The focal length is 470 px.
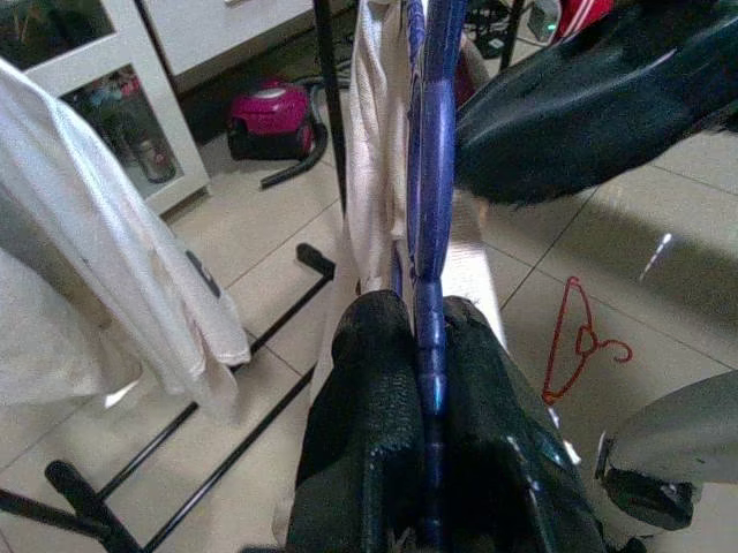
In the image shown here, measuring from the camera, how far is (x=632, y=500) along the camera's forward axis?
0.50 metres

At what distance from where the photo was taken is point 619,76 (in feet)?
0.32

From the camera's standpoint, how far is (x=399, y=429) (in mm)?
59

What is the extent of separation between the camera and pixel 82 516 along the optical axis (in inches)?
29.62

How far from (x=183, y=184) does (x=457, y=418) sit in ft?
4.21

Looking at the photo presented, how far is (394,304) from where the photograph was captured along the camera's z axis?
0.08 m

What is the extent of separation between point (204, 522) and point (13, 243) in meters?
0.64

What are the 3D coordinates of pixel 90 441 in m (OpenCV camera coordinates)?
(-0.565, 0.325, 0.929)

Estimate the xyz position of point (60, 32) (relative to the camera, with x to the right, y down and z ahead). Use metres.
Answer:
(-0.605, -0.476, 0.897)

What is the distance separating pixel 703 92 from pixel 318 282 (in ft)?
3.43

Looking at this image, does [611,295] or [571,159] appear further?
[611,295]

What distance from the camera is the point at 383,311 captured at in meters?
0.08

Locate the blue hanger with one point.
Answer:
(434, 174)

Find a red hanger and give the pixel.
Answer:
(582, 341)

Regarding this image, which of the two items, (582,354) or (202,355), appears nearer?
(202,355)

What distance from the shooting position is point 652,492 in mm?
478

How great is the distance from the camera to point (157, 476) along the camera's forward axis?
0.88 m

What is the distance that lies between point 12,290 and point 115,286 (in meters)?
0.07

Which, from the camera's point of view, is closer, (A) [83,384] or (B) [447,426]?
(B) [447,426]
